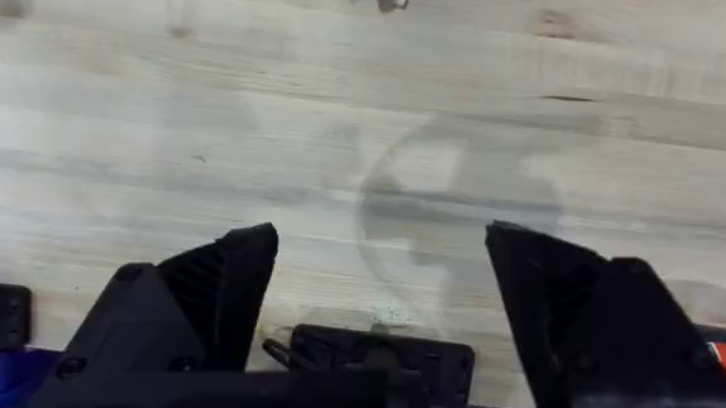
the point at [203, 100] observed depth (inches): 19
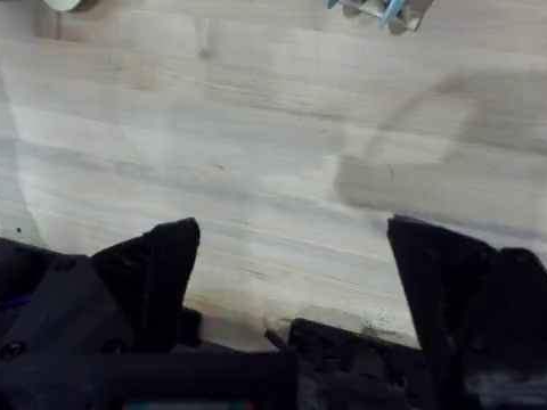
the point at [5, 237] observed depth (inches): 25
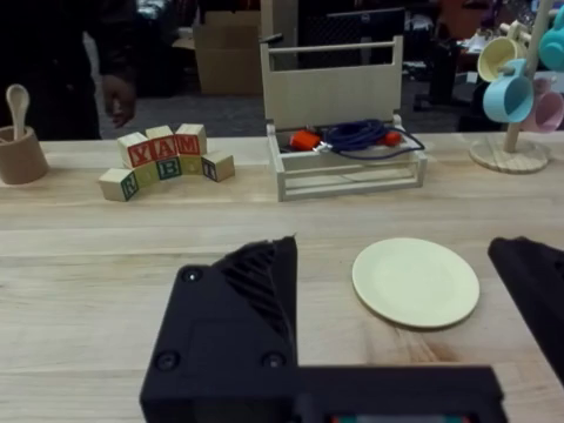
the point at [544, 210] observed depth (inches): 19
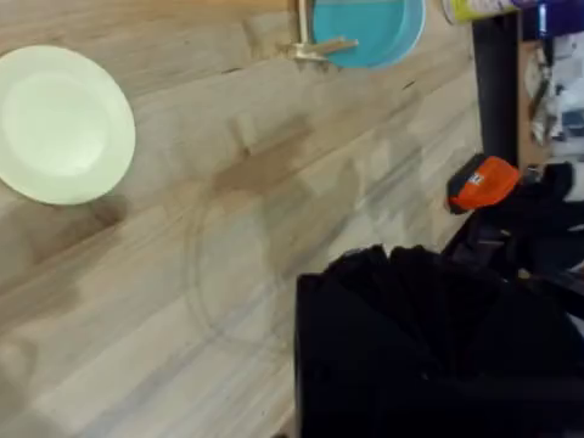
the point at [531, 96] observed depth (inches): 85
